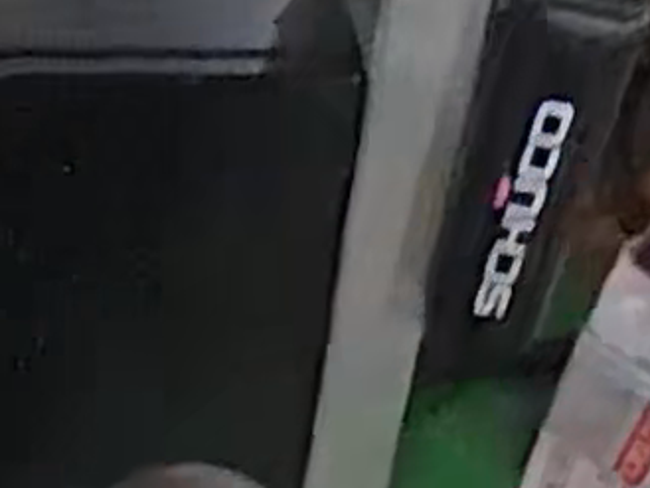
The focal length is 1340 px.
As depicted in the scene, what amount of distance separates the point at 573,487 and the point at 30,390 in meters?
0.76

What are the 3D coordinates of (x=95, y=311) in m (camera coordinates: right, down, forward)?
(-0.147, 0.043, 0.848)

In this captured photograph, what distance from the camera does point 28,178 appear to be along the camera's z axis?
788 millimetres

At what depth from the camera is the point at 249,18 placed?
733mm

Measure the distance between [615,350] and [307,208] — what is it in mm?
574

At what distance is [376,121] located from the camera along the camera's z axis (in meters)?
0.79

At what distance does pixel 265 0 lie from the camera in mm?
725

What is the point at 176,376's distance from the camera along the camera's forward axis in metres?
0.88

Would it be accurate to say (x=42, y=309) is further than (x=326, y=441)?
No

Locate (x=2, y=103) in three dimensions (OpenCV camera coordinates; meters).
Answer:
(-0.182, -0.080, 0.750)

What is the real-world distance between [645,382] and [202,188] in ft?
2.14

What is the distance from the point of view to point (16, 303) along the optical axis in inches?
32.95

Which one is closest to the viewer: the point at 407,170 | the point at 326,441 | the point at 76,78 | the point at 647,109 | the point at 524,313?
the point at 76,78

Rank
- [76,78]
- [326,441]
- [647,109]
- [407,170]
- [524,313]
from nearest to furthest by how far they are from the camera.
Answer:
[76,78] → [407,170] → [326,441] → [524,313] → [647,109]

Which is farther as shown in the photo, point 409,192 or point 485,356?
point 485,356

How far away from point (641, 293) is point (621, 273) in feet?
0.09

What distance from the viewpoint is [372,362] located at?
106.1 cm

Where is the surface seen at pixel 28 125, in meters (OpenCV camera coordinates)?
(-0.170, -0.068, 0.763)

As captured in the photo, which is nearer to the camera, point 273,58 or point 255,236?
point 273,58

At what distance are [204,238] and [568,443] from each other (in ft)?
2.33

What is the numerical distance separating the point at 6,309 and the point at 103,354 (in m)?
0.07

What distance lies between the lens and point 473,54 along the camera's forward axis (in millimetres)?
746

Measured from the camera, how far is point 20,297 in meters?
0.84
